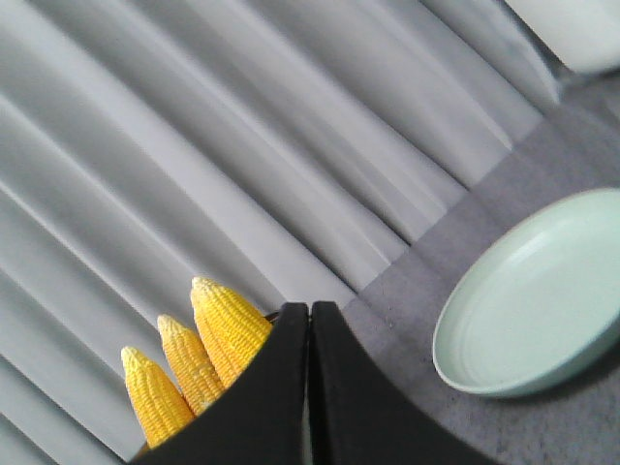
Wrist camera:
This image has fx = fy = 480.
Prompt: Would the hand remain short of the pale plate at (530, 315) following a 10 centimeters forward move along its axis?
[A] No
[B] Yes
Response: [B] Yes

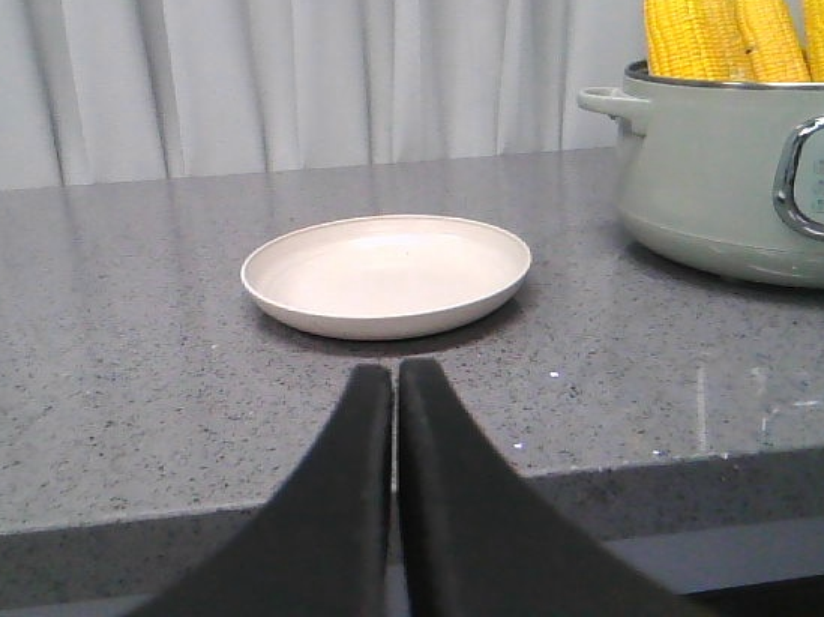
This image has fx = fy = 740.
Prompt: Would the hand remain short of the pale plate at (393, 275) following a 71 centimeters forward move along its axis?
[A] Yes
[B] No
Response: [B] No

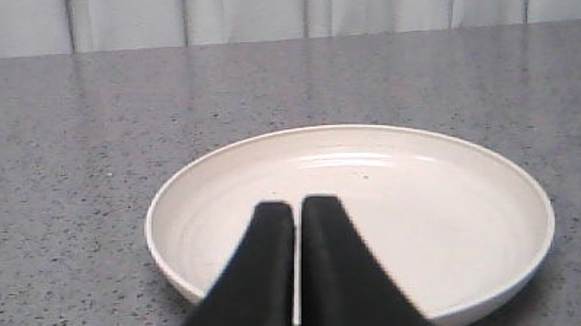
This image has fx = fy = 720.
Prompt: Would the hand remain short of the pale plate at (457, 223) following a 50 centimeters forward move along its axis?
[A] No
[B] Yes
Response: [A] No

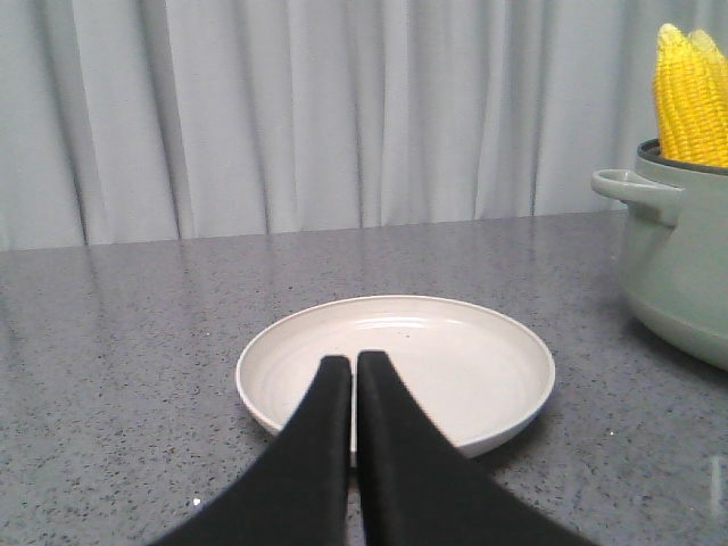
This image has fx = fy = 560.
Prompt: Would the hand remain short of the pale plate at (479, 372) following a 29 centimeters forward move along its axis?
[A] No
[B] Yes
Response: [A] No

